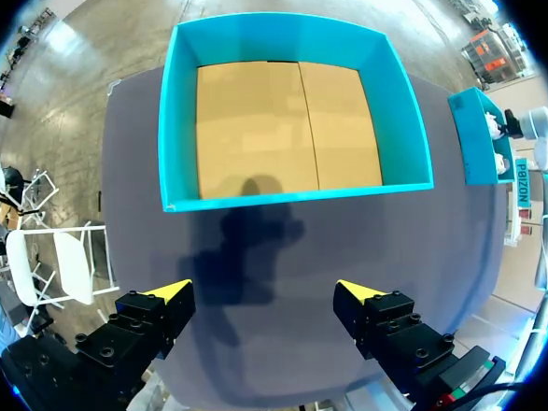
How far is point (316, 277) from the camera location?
360 mm

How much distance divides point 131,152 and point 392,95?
1.690 feet

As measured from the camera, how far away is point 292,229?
0.351 meters

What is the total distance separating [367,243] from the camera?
369 mm

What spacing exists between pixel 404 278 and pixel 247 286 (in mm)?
377

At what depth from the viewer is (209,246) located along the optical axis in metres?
0.337

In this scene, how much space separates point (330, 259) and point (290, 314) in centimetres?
13.9

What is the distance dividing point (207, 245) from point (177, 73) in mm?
292

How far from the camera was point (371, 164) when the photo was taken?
36.0 centimetres

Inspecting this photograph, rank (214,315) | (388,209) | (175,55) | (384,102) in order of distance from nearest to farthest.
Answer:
(175,55) < (384,102) < (214,315) < (388,209)

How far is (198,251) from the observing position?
1.099 ft

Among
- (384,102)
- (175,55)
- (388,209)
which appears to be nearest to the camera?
(175,55)

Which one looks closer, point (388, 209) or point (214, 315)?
point (214, 315)

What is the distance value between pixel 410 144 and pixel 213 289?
0.439 metres

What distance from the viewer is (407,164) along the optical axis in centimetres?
27.9

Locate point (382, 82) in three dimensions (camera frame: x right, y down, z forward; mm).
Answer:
(213, -238, 286)

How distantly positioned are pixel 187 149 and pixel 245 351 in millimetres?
426

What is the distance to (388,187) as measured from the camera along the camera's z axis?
218mm

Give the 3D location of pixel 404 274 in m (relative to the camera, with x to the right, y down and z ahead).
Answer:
(0.322, 0.165, 0.386)

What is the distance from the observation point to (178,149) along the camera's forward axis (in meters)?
0.234

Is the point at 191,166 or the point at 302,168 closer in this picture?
the point at 191,166

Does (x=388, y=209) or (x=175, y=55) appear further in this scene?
(x=388, y=209)

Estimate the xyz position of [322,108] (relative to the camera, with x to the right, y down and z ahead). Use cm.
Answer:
(9.6, -18.8, 34.5)
